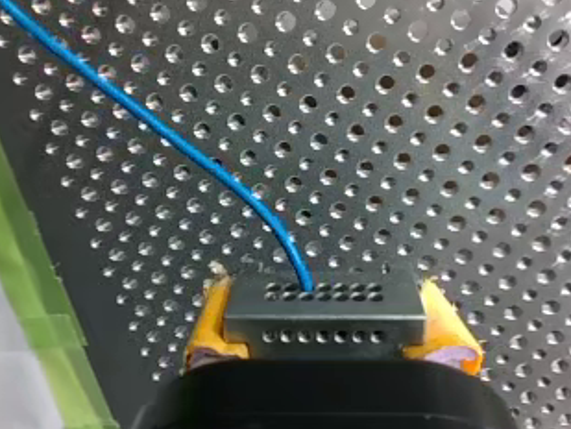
[request] Need to know the nearer one: the point at (549, 180) or the grey connector near (324, 311).
[reply] The grey connector near (324, 311).
[request] In this picture, how far from the camera is the point at (291, 74)? A rough figure will do.
[reply] 28cm.
[request] What's the camera depth reading for the point at (387, 328)? A rough figure will do.
[reply] 11cm.
[request] What depth does the camera see the point at (352, 291) at? A rough figure will do.
[reply] 11cm.
[request] I'd like to know the distance between the grey connector near (324, 311) and the point at (549, 180). A rough figure will do.
[reply] 21cm.
[request] distance from camera to the point at (462, 285)? A rough figure will do.
[reply] 31cm.
